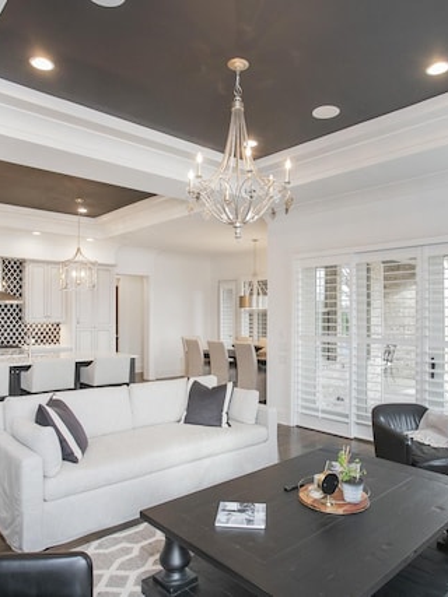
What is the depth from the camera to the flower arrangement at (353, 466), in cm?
250.8
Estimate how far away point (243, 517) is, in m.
2.299
